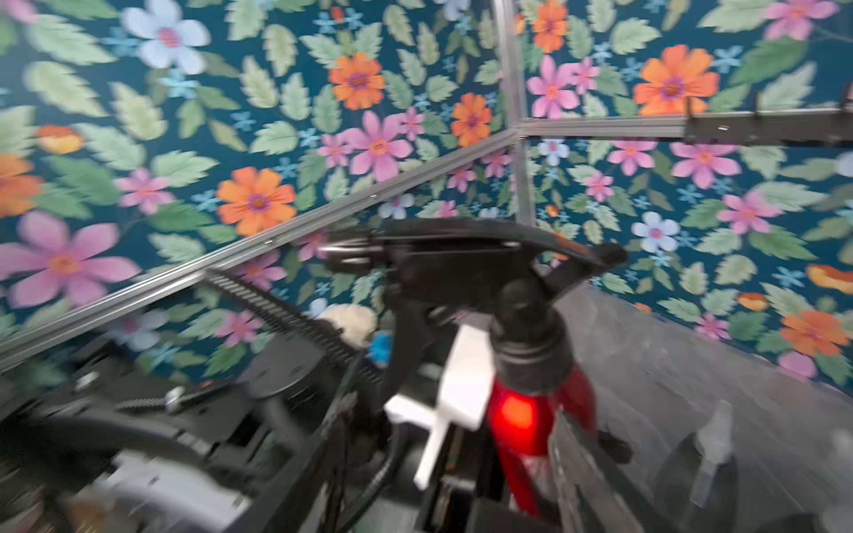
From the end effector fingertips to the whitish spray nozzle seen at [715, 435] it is 37.1 centimetres.
